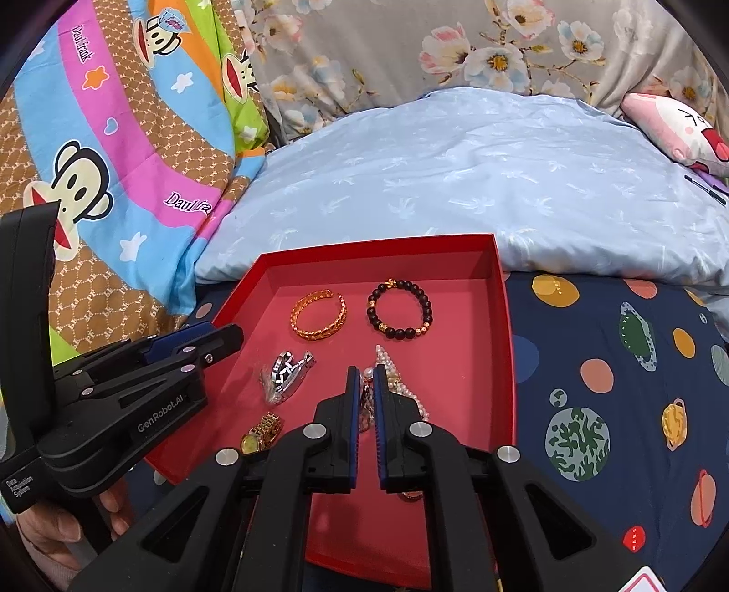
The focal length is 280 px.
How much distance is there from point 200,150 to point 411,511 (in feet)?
2.30

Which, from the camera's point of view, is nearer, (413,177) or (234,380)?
(234,380)

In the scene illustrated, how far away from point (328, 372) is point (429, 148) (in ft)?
1.44

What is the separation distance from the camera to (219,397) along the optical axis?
229 millimetres

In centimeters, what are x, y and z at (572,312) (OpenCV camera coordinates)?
(17.4, 0.5, 19.1)

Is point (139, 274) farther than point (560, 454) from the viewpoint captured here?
Yes

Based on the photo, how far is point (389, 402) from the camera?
0.09 meters

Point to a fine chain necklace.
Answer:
(366, 403)

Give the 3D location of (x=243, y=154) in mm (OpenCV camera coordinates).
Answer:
(-329, -412, 631)

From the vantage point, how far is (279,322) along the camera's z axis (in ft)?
0.92

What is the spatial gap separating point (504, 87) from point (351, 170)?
71.0 centimetres

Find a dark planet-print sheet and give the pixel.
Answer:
[615,364]

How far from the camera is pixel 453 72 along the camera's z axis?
646 mm

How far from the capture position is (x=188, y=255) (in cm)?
36.1

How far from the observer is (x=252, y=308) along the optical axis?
0.922 feet

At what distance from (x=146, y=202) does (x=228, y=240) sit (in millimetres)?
228

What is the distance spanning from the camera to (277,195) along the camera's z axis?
1.421ft

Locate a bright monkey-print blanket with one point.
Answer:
(114, 160)

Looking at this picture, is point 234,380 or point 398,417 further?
point 234,380

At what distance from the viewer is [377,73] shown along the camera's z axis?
704 millimetres
